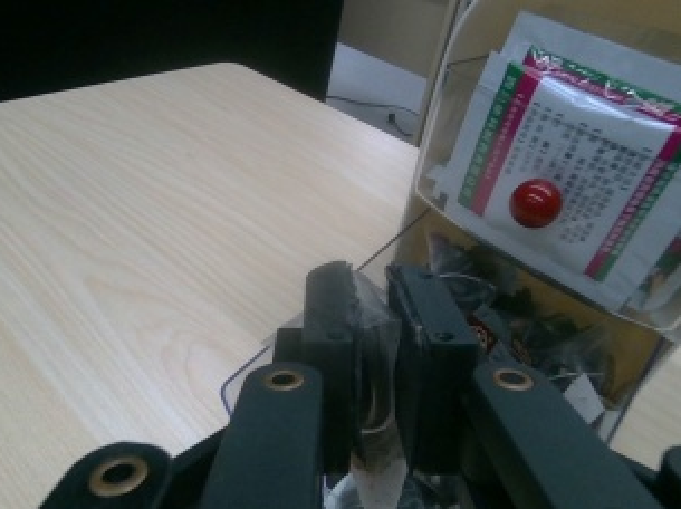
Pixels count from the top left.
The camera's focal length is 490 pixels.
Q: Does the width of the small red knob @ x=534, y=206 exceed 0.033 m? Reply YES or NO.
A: NO.
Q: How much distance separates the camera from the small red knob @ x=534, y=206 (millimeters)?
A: 169
